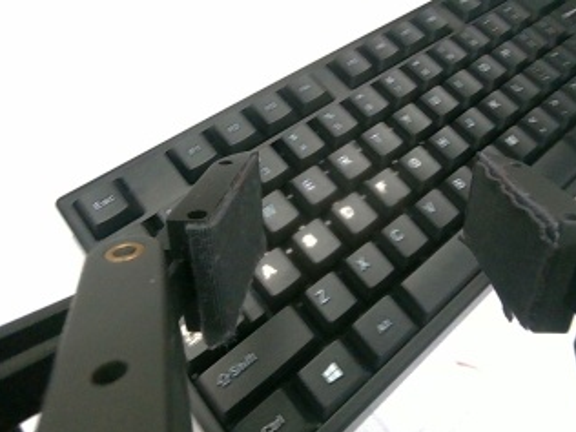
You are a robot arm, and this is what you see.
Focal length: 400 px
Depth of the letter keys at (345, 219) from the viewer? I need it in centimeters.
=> 15 centimeters
